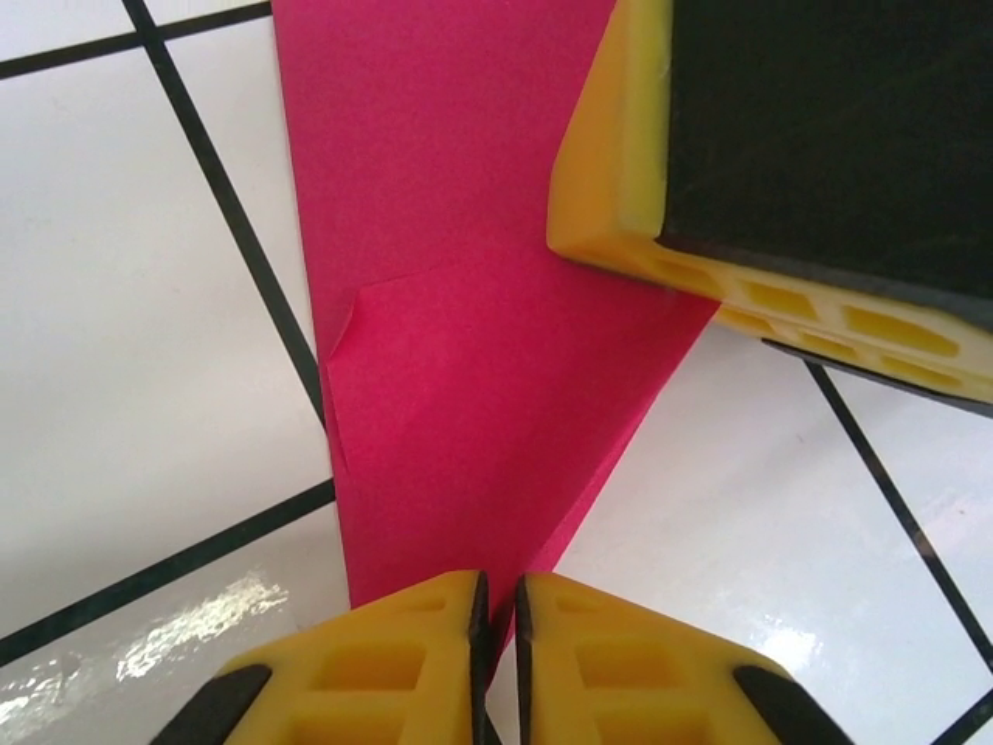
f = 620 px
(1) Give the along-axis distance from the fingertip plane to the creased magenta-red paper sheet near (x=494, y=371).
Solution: approx. 3.8cm
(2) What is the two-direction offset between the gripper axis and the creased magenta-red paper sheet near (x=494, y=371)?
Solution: 0.2cm to the left, 2.0cm up
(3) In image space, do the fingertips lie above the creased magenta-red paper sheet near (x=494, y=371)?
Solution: no
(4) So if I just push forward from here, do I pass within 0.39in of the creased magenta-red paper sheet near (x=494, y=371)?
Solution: no
